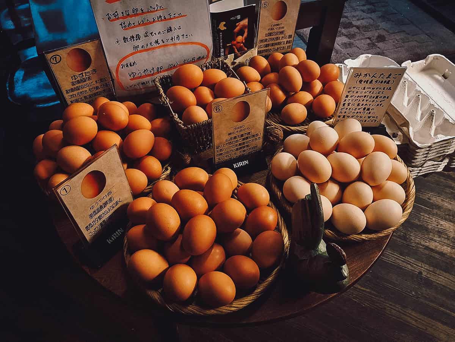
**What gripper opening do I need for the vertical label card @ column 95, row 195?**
Just about 10.6 cm.

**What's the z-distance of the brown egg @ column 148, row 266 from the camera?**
Roughly 71.9 cm from the viewpoint.

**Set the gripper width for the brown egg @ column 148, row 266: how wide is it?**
My estimate is 5.0 cm.

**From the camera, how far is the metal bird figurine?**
The metal bird figurine sits about 68.2 cm away.

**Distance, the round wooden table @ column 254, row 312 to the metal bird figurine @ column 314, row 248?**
Looks like 14.7 cm.

